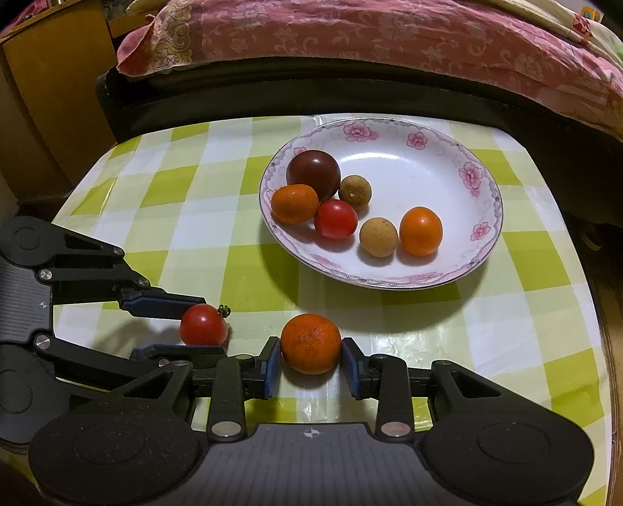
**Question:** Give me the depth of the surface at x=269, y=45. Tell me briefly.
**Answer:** The camera sees the surface at x=269, y=45 at a depth of 243 mm.

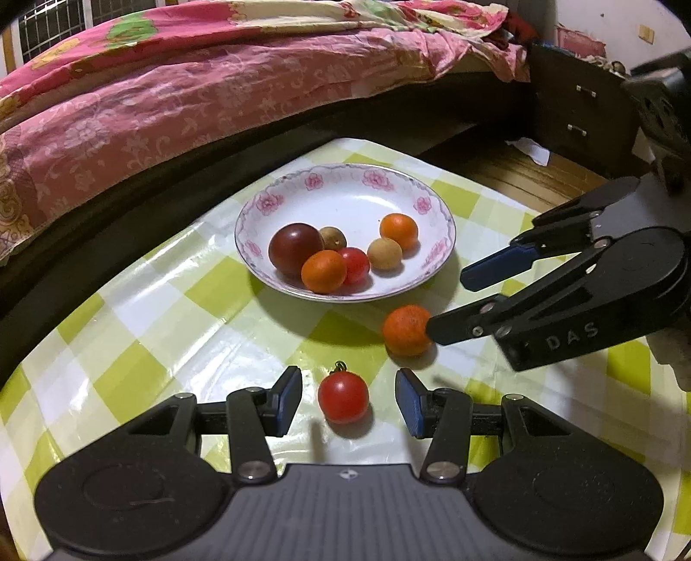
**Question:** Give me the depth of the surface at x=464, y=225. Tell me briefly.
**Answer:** The camera sees the surface at x=464, y=225 at a depth of 301 mm.

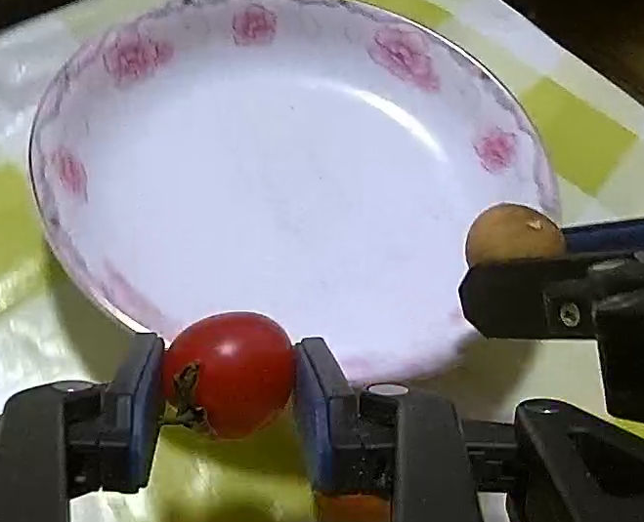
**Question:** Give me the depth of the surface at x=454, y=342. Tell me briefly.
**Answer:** The camera sees the surface at x=454, y=342 at a depth of 207 mm.

